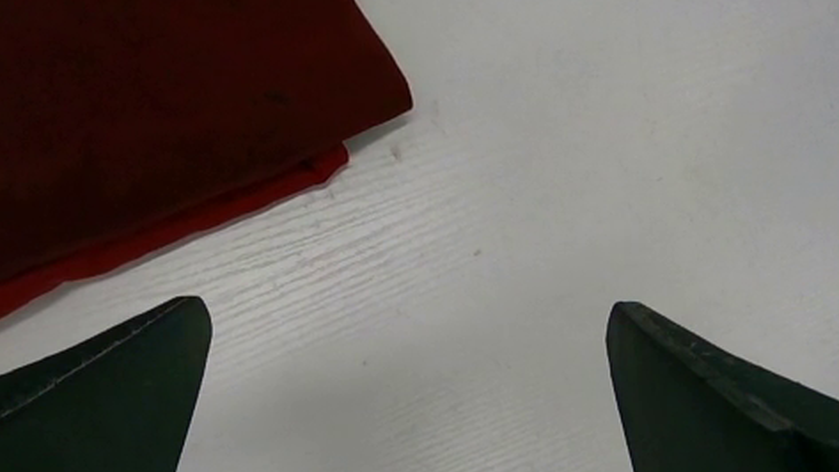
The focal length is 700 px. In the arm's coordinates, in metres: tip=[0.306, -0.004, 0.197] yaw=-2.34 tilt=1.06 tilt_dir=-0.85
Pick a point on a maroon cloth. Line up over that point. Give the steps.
Maroon cloth: at (126, 52)
Going straight down, the gripper lands at: (368, 338)
Gap right in the image ≈ -0.104 m
Gap up in the image ≈ 0.113 m
Image right, in the arm's axes = (cos(yaw), sin(yaw)) = (cos(-2.34), sin(-2.34)) = (-0.696, -0.718)
Image up, in the arm's axes = (-sin(yaw), cos(yaw)) = (0.718, -0.696)
Move = gap right × image right + gap up × image up = -0.104 × (-0.696, -0.718) + 0.113 × (0.718, -0.696) = (0.154, -0.004) m
Goal = tip + move = (0.306, -0.004) + (0.154, -0.004) = (0.460, -0.008) m
Length of the move = √(0.154² + (-0.004)²) = 0.154 m
Lined up before moving (within 0.02 m)? 0.154 ≥ 0.02, so no
